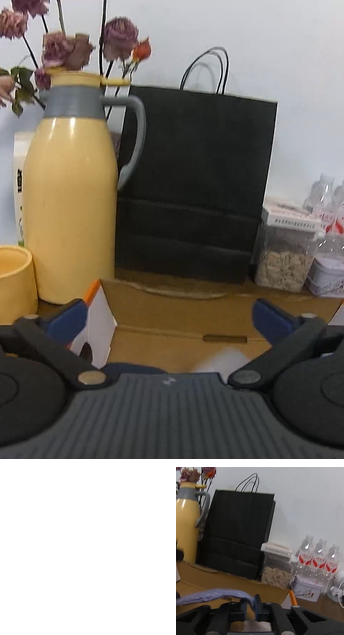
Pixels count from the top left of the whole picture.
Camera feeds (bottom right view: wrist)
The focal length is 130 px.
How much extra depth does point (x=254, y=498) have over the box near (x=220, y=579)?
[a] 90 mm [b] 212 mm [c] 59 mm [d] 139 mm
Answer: d
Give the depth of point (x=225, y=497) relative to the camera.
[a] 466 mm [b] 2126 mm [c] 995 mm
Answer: a
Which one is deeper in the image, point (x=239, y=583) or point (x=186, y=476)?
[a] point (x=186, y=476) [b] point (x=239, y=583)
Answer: a
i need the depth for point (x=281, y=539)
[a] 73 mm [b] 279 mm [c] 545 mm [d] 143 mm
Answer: c
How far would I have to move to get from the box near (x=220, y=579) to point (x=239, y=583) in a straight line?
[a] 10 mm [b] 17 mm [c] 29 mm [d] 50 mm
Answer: d
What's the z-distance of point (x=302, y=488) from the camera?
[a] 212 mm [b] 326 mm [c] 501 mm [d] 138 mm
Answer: c
